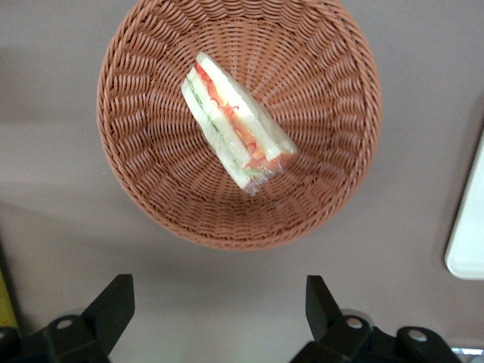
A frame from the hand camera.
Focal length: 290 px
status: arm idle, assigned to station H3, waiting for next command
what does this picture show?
a wrapped sandwich sits in a round reddish-brown wicker basket, with black gripper fingers at the bottom of the view.
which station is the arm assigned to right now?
the arm is assigned to station H3.
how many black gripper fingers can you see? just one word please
two
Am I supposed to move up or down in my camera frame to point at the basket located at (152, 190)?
up
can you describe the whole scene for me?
a round woven basket sits on a plain grey surface with a wrapped triangular sandwich inside it. two black gripper fingers reach in from the bottom corners. part of a white object with a rounded corner shows at the right edge, and a bit of something yellow at the lower left.
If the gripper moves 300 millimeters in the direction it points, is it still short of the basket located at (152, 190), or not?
No
